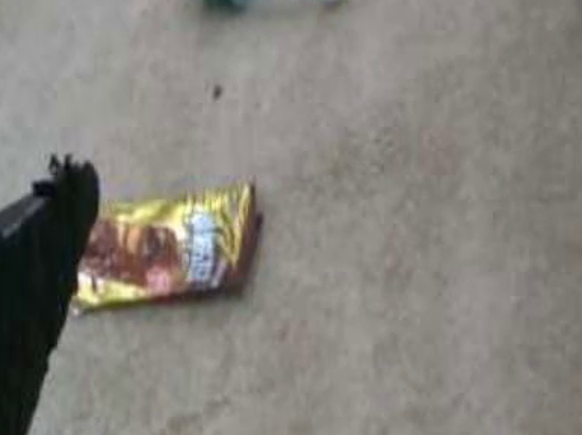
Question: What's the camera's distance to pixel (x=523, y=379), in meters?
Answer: about 0.401 m

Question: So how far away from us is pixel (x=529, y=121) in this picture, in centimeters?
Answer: about 50.2 cm

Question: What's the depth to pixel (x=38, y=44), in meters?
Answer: about 0.747 m

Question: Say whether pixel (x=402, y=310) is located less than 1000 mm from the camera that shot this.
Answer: yes

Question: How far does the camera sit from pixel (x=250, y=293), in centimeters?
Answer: about 49.3 cm

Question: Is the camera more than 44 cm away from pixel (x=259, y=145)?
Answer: yes

